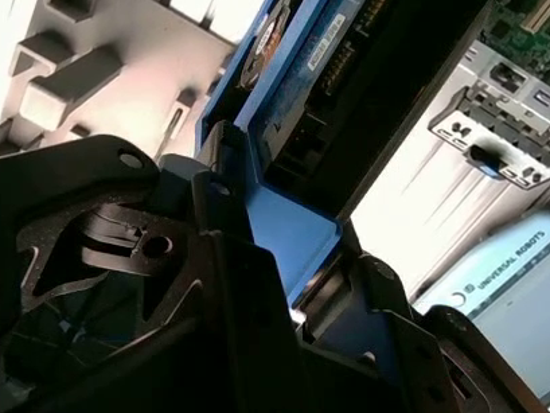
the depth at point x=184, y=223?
About 113 millimetres.
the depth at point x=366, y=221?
About 554 millimetres.
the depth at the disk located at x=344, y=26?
About 132 millimetres.
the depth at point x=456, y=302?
About 550 millimetres.
